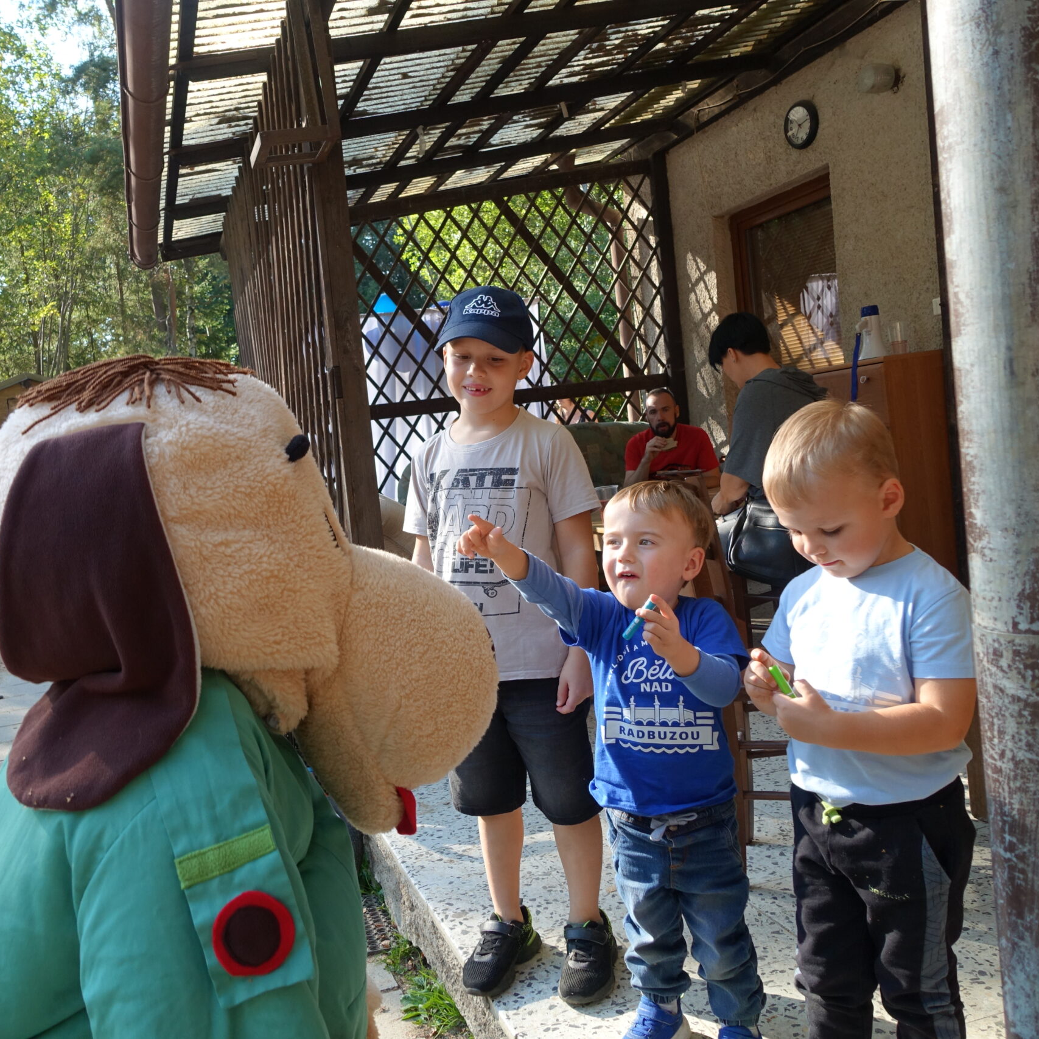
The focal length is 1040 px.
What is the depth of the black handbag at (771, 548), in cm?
254.9
